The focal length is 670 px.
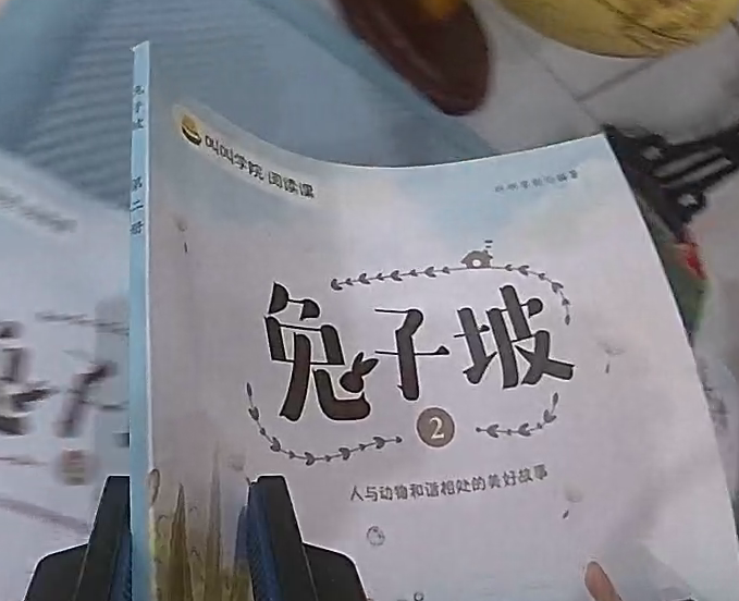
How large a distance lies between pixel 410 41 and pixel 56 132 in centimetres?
23.1

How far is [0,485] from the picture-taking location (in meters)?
0.159

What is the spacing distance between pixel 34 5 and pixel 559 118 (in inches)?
16.72

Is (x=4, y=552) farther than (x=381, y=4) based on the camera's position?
No

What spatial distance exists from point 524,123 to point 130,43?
0.314 metres

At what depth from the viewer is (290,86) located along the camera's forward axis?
304 mm

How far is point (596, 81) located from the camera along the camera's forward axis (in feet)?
1.838

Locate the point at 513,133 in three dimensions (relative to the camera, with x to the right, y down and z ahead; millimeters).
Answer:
(106, -116, 461)

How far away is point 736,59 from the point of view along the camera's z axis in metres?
0.496

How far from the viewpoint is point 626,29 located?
29.5 cm

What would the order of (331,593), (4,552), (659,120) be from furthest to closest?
(659,120) > (4,552) > (331,593)

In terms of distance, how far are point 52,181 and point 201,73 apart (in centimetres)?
9.8

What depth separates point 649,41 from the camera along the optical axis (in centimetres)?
30.0

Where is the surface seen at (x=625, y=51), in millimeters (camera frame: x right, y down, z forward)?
(139, -125, 315)

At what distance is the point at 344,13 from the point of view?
1.200 feet

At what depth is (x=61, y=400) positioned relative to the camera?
17.7cm

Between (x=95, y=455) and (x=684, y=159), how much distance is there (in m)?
0.594

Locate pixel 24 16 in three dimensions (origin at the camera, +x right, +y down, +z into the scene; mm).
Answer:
(-126, -112, 217)

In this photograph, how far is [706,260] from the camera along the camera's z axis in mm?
731

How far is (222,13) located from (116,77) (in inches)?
2.99

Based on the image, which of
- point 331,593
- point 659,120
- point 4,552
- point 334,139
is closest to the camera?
point 331,593

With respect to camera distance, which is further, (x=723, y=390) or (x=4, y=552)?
(x=723, y=390)
